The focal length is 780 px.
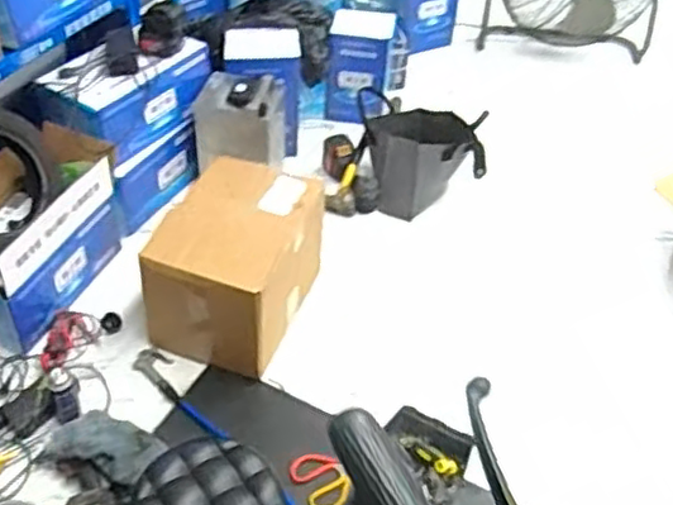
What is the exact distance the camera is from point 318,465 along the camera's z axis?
1.724 metres

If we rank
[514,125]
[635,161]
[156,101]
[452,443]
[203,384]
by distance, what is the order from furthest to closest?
[635,161] > [514,125] > [156,101] > [203,384] > [452,443]

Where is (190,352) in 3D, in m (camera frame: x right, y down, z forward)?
(-0.359, 0.242, 1.903)

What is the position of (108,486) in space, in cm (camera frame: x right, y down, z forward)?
(-48.2, 49.0, 163.9)

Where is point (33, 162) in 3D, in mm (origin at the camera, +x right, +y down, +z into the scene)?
(-800, -236, 1983)

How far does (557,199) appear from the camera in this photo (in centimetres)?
228.8

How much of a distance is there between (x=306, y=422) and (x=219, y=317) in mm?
438

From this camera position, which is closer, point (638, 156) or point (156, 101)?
point (156, 101)

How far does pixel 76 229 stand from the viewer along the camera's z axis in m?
1.939

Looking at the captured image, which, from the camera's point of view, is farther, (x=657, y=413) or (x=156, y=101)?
(x=156, y=101)

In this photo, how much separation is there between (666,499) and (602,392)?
282 millimetres

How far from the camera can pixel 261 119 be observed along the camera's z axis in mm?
2187

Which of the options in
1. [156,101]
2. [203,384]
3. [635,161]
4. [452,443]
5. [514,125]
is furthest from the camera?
[635,161]

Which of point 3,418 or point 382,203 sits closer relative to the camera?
point 3,418

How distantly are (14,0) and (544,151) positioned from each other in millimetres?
1634

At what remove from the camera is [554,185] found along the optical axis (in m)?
2.347

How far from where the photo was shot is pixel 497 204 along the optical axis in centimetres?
225.5

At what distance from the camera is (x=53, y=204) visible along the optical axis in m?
1.790

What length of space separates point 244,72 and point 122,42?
0.370 metres

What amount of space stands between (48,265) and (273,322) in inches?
23.00

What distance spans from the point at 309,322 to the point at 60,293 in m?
0.716

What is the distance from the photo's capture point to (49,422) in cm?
173.2

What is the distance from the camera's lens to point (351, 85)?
2.555 m
